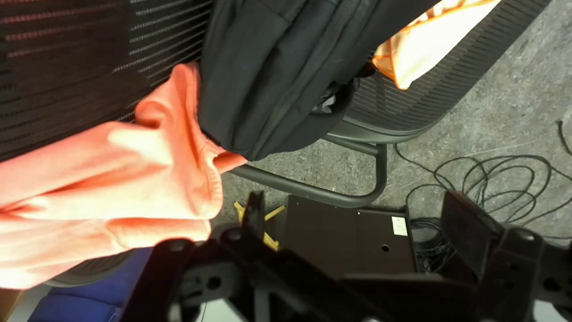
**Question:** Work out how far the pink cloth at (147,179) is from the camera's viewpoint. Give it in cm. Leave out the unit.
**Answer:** 24.7

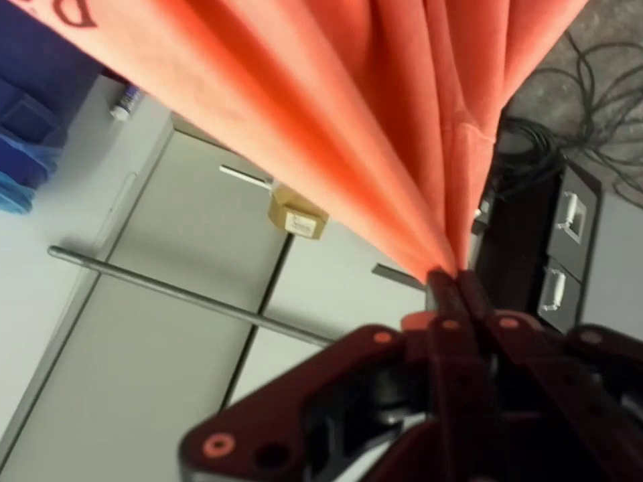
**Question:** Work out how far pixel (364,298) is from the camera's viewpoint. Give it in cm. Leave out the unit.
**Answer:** 201.2

